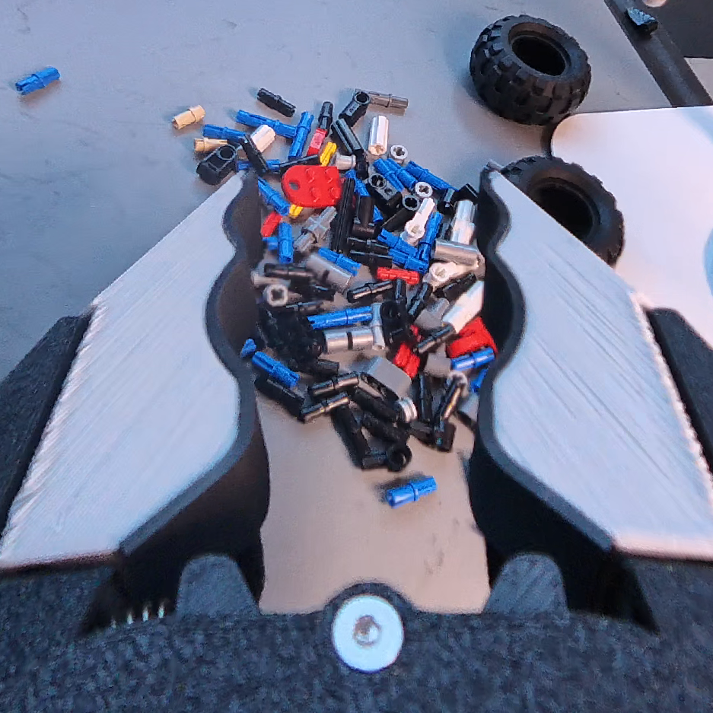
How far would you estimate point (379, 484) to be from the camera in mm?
195

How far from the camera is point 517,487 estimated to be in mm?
73

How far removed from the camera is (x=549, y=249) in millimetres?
105

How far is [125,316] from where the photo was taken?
0.305 ft

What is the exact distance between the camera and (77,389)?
0.272ft

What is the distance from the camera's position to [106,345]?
89 mm

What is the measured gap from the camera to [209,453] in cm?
7.5

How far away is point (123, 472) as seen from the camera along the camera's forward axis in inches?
2.90
